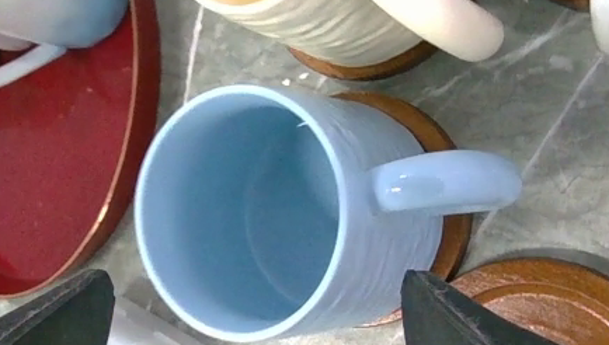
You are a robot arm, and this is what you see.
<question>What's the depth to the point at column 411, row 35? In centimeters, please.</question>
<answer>25.4 cm.</answer>
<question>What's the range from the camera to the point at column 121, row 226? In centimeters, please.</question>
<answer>38.6 cm.</answer>
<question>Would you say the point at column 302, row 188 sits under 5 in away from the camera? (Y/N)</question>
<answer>N.</answer>
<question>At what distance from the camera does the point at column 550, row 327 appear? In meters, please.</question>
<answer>0.237 m.</answer>
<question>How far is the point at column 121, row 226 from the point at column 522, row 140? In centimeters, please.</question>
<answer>25.0 cm.</answer>
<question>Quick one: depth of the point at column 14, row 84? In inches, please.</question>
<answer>17.8 in.</answer>
